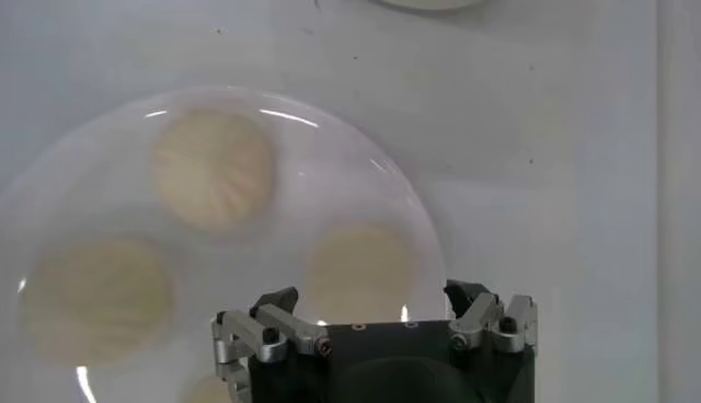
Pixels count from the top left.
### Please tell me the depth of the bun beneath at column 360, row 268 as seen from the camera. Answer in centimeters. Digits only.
28.9

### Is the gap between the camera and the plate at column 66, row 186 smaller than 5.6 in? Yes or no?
No.

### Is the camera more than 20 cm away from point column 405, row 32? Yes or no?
Yes.

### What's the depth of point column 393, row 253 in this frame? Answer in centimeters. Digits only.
29.3

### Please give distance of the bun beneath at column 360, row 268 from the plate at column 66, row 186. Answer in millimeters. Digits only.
211

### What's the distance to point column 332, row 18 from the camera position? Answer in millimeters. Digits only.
311

